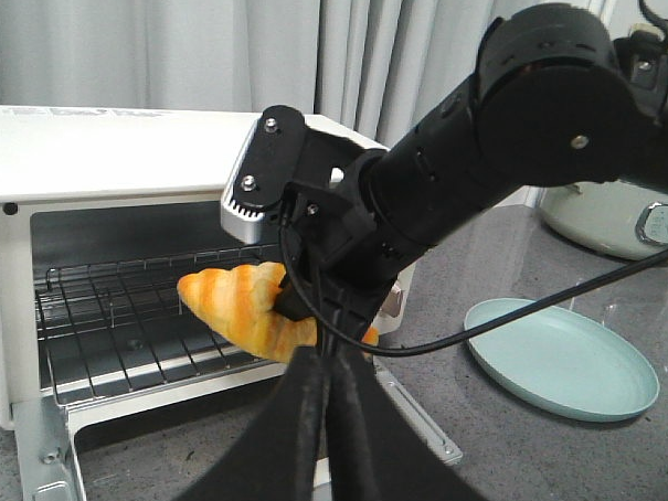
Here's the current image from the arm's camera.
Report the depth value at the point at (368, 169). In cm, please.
29.1 cm

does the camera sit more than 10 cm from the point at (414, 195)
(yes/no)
yes

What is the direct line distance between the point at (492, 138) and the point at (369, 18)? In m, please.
0.615 m

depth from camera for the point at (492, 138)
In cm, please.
21.8 cm

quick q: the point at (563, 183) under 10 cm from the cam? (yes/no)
no

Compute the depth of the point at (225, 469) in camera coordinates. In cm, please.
6.7 cm

